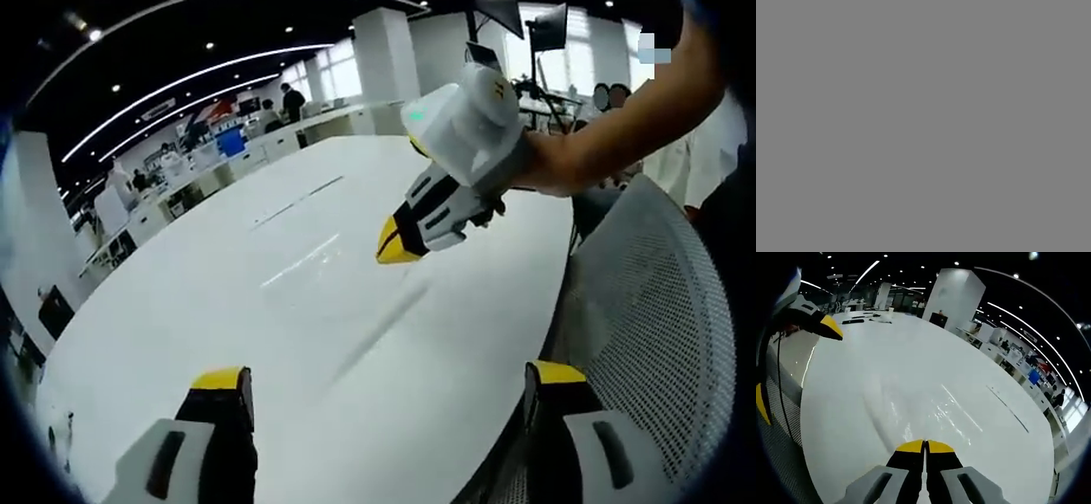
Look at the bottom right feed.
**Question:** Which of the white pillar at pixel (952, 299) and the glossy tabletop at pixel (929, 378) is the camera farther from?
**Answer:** white pillar

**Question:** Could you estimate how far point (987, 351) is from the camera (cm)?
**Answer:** 188.0

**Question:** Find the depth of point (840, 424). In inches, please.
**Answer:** 5.5

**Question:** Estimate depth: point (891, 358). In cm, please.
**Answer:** 33.5

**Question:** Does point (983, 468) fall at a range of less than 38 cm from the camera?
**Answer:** yes

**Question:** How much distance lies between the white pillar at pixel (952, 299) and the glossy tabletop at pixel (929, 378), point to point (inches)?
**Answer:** 103.9

